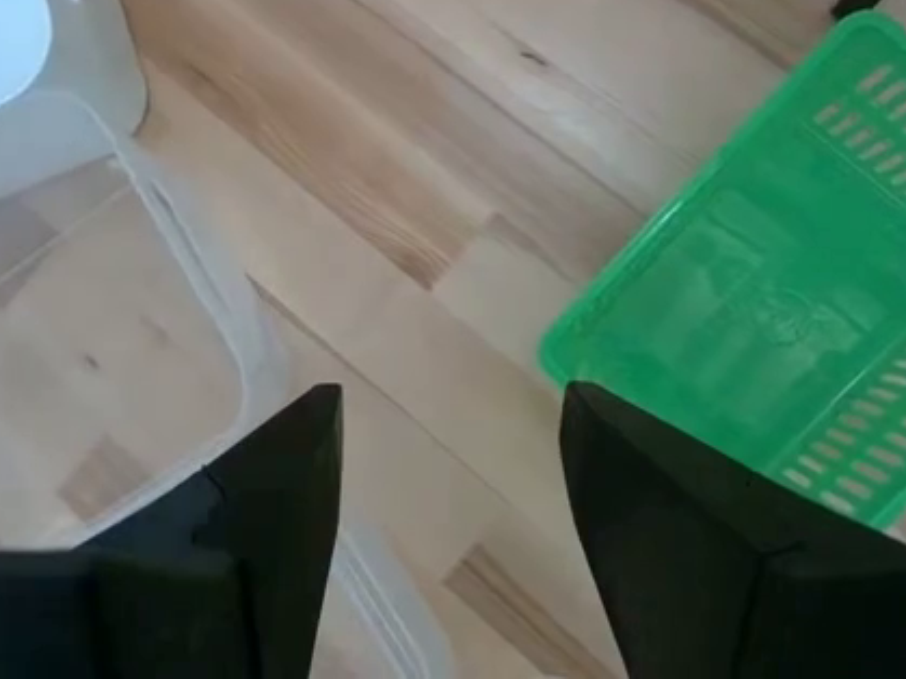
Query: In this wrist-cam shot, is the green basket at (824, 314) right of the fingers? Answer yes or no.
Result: Yes.
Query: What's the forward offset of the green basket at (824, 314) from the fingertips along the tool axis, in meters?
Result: Approximately 0.153 m.
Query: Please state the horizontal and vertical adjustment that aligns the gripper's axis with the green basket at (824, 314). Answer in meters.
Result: Right by 0.154 m and down by 0.045 m.
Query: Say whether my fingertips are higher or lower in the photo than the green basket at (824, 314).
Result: Lower.
